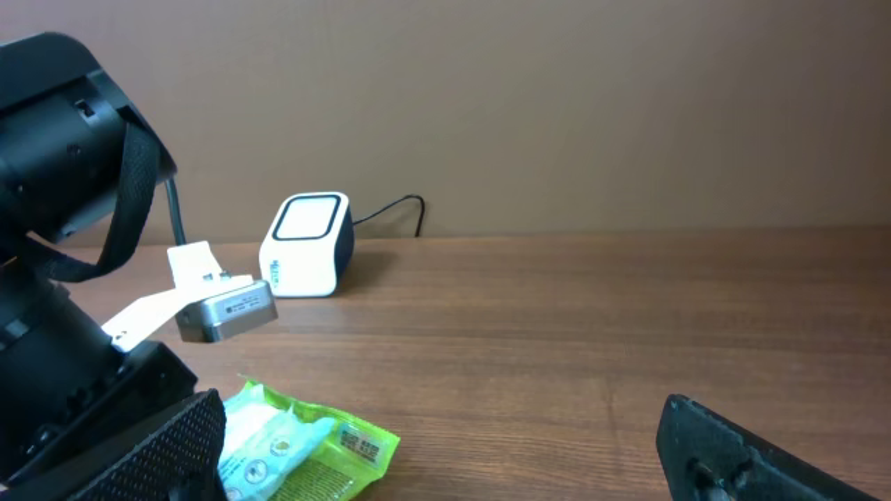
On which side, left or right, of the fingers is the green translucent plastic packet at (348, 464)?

left

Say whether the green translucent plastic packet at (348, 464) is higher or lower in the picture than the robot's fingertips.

lower

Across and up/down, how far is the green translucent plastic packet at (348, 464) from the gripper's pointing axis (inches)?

2.4 in left, 6.8 in down

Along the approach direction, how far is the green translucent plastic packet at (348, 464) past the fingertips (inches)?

5.2 in

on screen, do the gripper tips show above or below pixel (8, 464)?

above

